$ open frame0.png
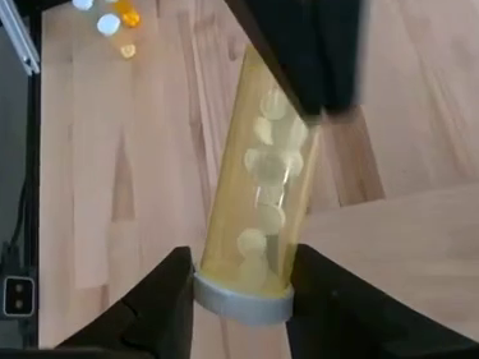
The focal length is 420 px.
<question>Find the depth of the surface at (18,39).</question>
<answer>560 mm.</answer>
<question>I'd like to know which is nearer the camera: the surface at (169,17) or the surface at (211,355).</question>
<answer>The surface at (211,355).</answer>
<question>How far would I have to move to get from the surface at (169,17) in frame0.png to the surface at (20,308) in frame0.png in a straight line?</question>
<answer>404 mm.</answer>
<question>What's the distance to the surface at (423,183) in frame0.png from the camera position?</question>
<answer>416 mm.</answer>
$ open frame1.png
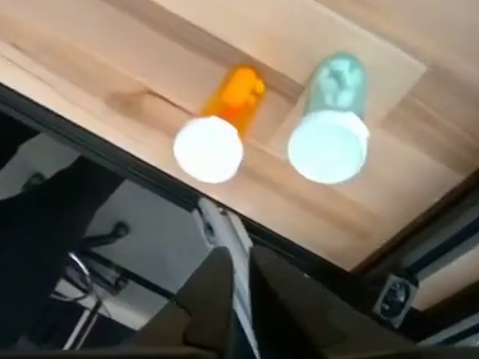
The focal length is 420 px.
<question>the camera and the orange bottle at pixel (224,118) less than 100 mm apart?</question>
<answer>Nope.</answer>
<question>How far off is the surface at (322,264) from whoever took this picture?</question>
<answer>274 mm.</answer>
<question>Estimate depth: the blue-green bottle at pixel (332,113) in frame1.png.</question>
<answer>145 mm.</answer>
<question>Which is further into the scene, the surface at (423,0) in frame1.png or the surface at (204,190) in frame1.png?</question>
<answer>The surface at (204,190) in frame1.png.</answer>
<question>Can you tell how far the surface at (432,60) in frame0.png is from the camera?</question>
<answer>449 mm.</answer>
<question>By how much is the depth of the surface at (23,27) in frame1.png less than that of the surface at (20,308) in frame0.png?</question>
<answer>220 mm.</answer>
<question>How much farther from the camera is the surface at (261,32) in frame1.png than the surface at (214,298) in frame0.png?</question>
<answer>94 mm.</answer>
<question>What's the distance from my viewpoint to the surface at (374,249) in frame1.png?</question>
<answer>255 mm.</answer>
